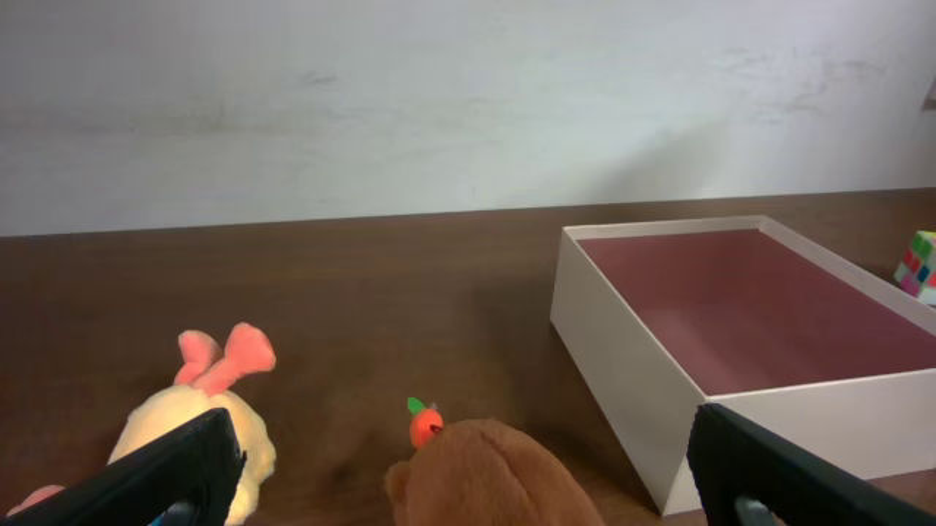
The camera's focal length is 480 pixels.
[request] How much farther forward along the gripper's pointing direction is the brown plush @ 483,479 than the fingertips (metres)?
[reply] 0.060
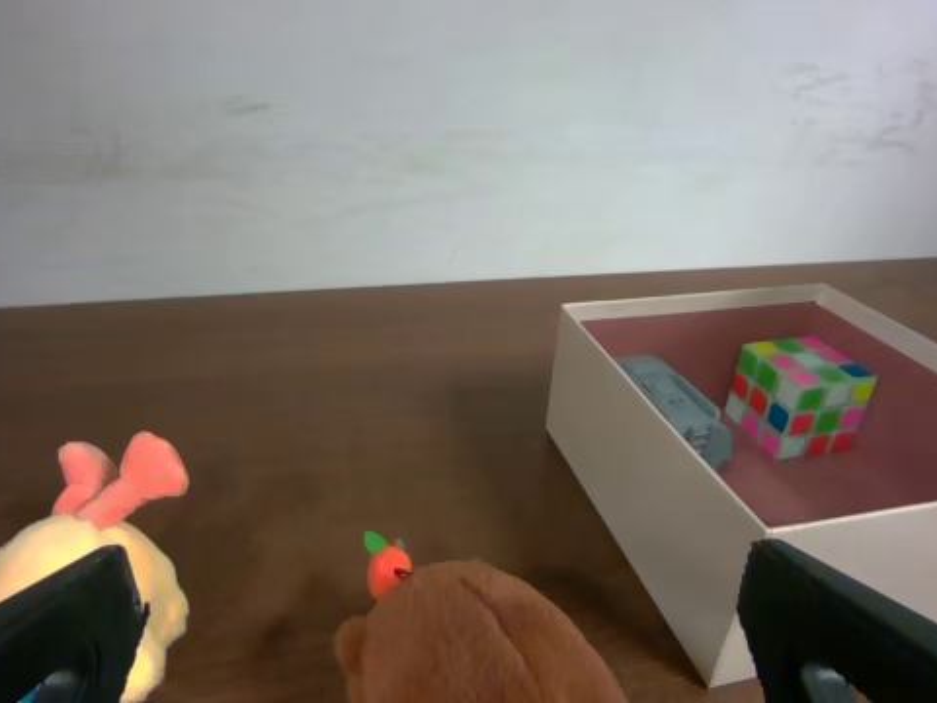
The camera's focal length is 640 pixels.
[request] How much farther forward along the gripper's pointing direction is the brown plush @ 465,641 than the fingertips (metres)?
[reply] 0.060
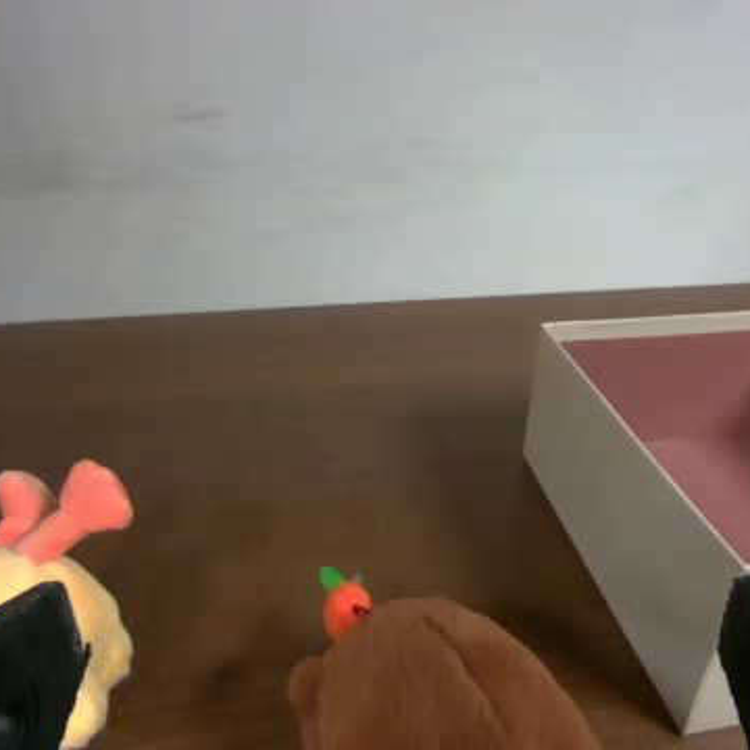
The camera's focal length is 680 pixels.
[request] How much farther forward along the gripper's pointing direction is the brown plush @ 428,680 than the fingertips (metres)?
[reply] 0.061
